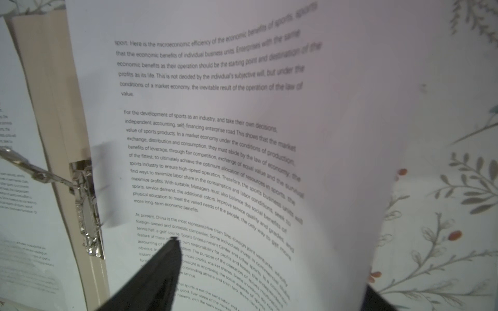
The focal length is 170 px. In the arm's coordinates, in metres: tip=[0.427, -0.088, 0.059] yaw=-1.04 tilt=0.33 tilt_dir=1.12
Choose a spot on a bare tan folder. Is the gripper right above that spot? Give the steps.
Bare tan folder: pixel (40, 31)
Going straight down, the gripper lands at: (255, 210)
Offset right in the image ≈ -0.172 m
Offset up in the image ≈ 0.129 m
Image right, in the arm's axes = (cos(yaw), sin(yaw)) = (cos(-1.04), sin(-1.04)) = (0.506, -0.862)
Image up, in the arm's axes = (-sin(yaw), cos(yaw)) = (0.862, 0.506)
Move = offset right * image right + offset up * image up = -0.172 * (0.506, -0.862) + 0.129 * (0.862, 0.506) = (0.024, 0.214) m
New position = tip + move = (0.427, -0.088) + (0.024, 0.214) = (0.451, 0.126) m
Distance to move = sqrt(0.024^2 + 0.214^2) = 0.215 m
Lined up (within 0.02 m)? 0.215 >= 0.02, so no
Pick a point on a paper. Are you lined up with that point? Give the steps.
Paper: pixel (40, 282)
Going straight down, the gripper lands at: (255, 210)
Offset right in the image ≈ -0.259 m
Offset up in the image ≈ -0.115 m
Image right, in the arm's axes = (cos(yaw), sin(yaw)) = (cos(-1.04), sin(-1.04)) = (0.506, -0.862)
Image up, in the arm's axes = (-sin(yaw), cos(yaw)) = (0.862, 0.506)
Move = offset right * image right + offset up * image up = -0.259 * (0.506, -0.862) + (-0.115) * (0.862, 0.506) = (-0.230, 0.165) m
New position = tip + move = (0.427, -0.088) + (-0.230, 0.165) = (0.197, 0.077) m
Distance to move = sqrt((-0.230)^2 + 0.165^2) = 0.283 m
Lined up (within 0.02 m)? 0.283 >= 0.02, so no
